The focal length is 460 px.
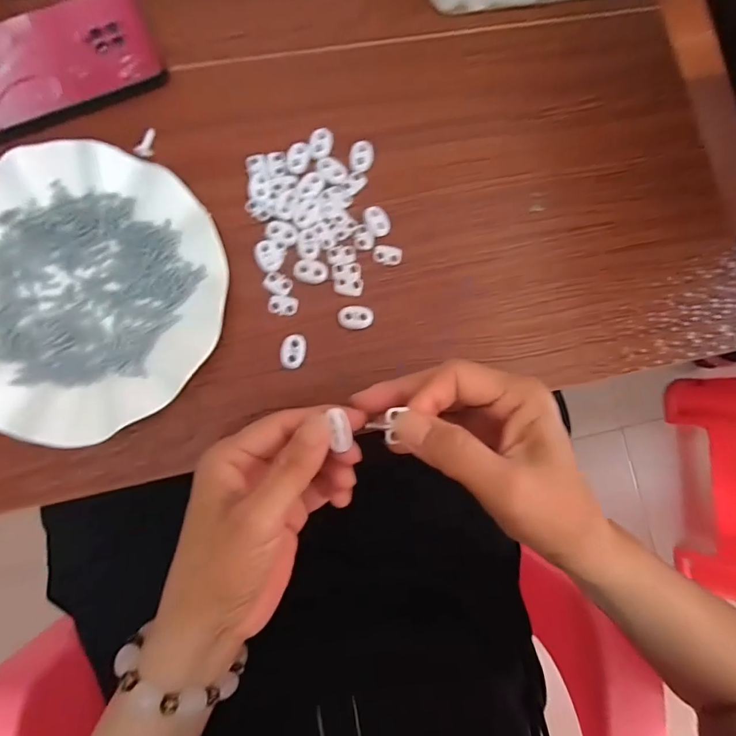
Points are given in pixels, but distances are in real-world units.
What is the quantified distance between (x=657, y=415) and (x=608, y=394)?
0.299ft

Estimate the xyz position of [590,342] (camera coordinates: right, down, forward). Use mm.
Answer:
(165, -19, 340)

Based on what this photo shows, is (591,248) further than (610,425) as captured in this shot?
No

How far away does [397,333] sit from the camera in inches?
12.79

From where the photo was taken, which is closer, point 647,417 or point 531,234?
point 531,234

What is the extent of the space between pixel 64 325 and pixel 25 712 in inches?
10.27

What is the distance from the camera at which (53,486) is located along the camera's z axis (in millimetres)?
300

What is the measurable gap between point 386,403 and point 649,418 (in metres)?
0.82

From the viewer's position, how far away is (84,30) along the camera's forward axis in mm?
320

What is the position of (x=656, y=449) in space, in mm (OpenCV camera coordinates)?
(540, 153, 860)

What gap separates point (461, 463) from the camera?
0.697 feet

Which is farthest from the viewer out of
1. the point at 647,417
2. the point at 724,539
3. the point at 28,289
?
the point at 647,417

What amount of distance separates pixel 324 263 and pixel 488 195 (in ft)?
0.46

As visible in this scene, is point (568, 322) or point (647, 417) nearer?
point (568, 322)

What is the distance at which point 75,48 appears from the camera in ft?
1.04

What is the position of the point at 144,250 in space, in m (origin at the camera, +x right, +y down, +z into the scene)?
(-0.149, -0.078, 0.305)

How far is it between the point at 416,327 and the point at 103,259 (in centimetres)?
21.7

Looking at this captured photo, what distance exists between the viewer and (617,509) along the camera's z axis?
87.3cm

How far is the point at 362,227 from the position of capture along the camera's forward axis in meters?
0.33

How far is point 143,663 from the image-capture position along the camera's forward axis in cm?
21.6

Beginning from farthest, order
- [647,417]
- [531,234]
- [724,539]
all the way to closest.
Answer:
[647,417]
[724,539]
[531,234]

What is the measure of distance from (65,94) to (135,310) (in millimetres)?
161

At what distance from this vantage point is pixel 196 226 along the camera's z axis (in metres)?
0.30
